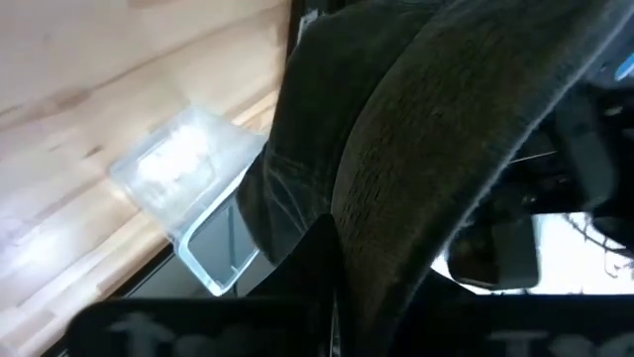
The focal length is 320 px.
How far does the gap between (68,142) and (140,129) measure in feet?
0.267

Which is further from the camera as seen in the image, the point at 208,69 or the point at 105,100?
the point at 208,69

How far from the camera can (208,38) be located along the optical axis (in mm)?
411

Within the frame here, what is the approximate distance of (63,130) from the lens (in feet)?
1.029

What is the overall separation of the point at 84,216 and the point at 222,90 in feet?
0.821

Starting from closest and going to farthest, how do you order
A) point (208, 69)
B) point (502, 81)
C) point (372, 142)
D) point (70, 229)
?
point (502, 81)
point (372, 142)
point (70, 229)
point (208, 69)

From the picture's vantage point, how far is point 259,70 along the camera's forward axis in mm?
547

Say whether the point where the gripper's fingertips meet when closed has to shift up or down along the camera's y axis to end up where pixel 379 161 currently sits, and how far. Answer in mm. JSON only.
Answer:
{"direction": "up", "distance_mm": 23}

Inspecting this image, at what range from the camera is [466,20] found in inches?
2.99

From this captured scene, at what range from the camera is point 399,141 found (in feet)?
0.256

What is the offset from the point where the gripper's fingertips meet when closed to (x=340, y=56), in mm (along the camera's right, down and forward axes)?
(-2, -64, 9)

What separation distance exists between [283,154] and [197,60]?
346 mm

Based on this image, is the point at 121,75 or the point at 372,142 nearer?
the point at 372,142

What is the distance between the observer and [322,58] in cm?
12.3

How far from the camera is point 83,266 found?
0.436m

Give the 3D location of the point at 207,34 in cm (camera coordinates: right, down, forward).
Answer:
(-13.7, -18.4, 40.7)

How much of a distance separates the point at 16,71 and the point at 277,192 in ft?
0.882

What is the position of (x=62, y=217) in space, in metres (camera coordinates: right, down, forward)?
(-0.290, 0.044, 0.366)

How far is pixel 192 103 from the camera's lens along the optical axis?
17.73 inches

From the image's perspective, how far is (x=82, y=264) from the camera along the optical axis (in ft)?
1.416

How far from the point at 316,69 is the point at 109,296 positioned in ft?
1.861

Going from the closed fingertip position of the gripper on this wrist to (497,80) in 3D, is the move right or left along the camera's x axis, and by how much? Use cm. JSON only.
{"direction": "right", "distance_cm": 2.6}

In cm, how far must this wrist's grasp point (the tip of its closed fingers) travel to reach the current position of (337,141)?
3.2

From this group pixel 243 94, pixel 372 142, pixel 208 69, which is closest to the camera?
pixel 372 142

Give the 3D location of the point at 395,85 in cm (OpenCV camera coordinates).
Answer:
(2.1, -2.5, 8.5)

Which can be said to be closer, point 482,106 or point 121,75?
point 482,106

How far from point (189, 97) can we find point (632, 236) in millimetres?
456
